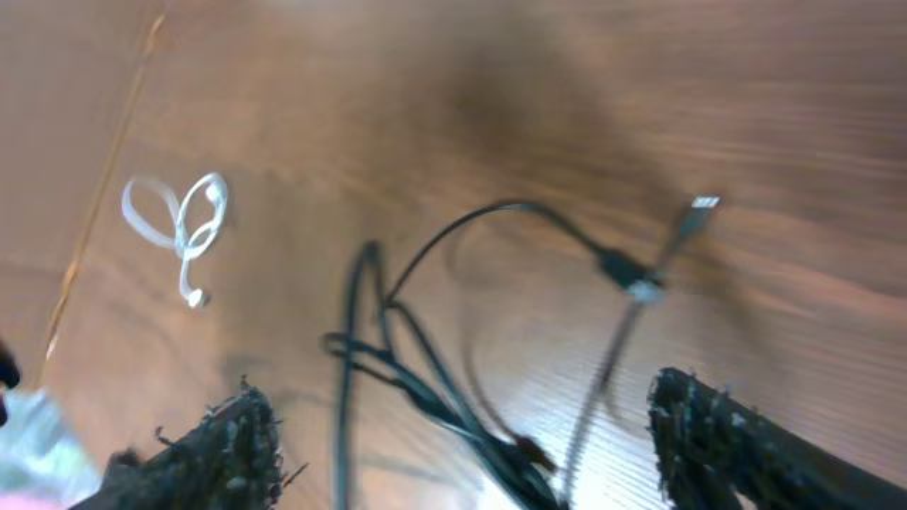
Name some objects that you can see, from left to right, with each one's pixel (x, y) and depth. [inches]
- clear plastic bag: [40, 458], 32.2 in
- white cable: [187, 248], 23.3 in
- black cable: [505, 462], 12.1 in

